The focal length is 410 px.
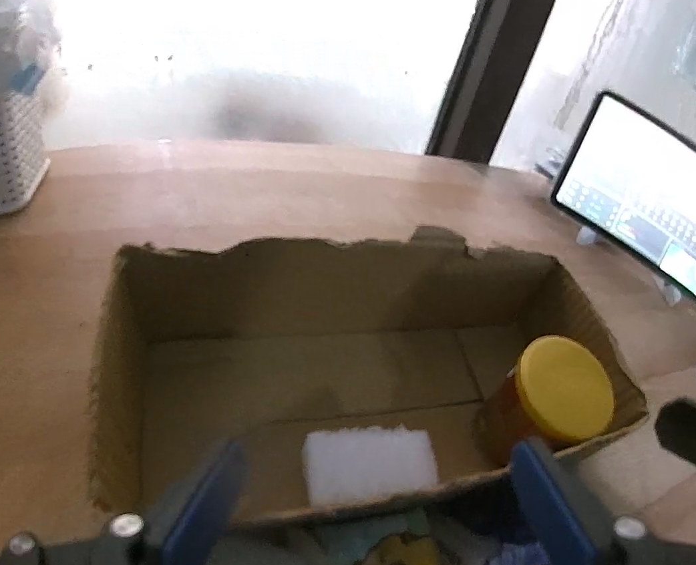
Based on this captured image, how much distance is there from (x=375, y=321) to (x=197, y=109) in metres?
0.455

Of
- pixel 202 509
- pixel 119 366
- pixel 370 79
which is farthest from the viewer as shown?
pixel 370 79

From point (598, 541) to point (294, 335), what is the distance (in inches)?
7.84

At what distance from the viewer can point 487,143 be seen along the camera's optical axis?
528 millimetres

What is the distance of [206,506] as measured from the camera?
8.1cm

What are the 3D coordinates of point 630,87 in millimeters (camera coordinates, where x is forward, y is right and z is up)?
(605, 542, 414)

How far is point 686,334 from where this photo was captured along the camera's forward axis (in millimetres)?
346

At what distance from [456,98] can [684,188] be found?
0.319 metres

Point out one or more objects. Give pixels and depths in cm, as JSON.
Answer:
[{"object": "open cardboard box", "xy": [310, 300], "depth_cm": 22.4}]

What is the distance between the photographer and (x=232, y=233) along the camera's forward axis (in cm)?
31.1

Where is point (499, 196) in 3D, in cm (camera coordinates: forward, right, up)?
(46.1, 17.8, 10.7)

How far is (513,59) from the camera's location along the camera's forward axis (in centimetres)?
43.8

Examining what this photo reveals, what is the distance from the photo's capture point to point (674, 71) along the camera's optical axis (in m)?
0.578

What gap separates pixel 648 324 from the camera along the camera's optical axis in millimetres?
342

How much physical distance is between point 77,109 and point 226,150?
0.946ft

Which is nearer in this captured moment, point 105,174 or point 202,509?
point 202,509

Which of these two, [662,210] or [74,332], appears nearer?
[74,332]

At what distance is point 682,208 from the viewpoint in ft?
1.208
